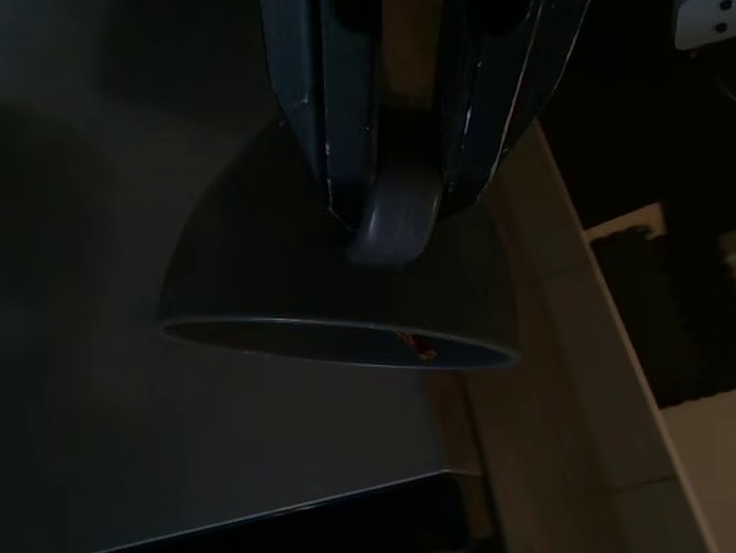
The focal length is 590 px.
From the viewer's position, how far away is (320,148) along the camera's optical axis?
0.080 meters

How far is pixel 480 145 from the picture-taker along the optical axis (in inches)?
3.22

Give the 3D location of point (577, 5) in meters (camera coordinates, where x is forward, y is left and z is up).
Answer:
(0.068, -0.024, 0.031)

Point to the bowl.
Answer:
(337, 288)

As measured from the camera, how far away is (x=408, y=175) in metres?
0.087

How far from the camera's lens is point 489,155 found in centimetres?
8.4

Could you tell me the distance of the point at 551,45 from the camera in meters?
0.071

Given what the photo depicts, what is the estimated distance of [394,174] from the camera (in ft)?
0.283

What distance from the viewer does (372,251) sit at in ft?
0.303

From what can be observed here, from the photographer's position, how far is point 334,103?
73mm
